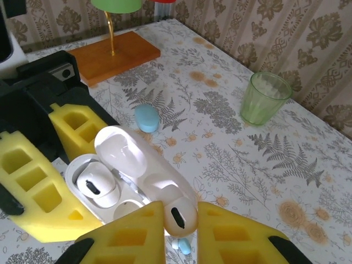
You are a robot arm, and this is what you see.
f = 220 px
required jaw opening for the blue case at (147, 117): 4.6 centimeters
est. distance the open charging case at (83, 165) to the raised lid at (129, 151): 2.3 centimeters
measured distance the blue case at (147, 117) to the small light-blue earbud at (184, 245): 22.3 centimeters
lens-to-raised lid at (129, 151) distance: 9.9 centimeters
which farther the blue case at (147, 117) or the open charging case at (83, 165): the blue case
